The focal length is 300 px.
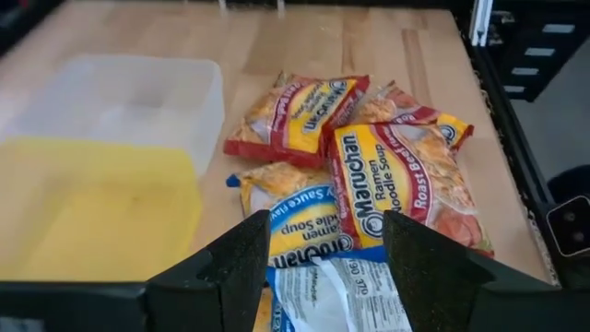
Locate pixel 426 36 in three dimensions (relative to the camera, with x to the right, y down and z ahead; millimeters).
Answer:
(215, -222, 495)

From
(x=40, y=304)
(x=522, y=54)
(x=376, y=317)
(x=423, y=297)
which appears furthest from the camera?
(x=522, y=54)

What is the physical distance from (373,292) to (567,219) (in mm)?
199

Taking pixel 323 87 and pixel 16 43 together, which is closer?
pixel 323 87

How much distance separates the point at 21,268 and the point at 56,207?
2.58 inches

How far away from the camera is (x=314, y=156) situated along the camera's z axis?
0.300 metres

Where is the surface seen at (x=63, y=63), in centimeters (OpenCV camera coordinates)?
(-36.8, -16.7, 46.3)

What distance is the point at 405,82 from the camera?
0.428 metres

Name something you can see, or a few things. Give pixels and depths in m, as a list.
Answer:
- blue packet [295, 217]: 0.273 m

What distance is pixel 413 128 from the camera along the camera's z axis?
11.78 inches

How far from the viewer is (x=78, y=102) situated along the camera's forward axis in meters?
0.358

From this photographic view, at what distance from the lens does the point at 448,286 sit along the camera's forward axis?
6.7 cm

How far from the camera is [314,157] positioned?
300mm

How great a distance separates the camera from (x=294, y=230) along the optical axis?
0.268m

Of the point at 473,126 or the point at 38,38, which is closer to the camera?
the point at 473,126

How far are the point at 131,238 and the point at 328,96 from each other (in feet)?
0.836

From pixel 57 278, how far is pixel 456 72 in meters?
0.547

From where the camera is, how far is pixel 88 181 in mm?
334
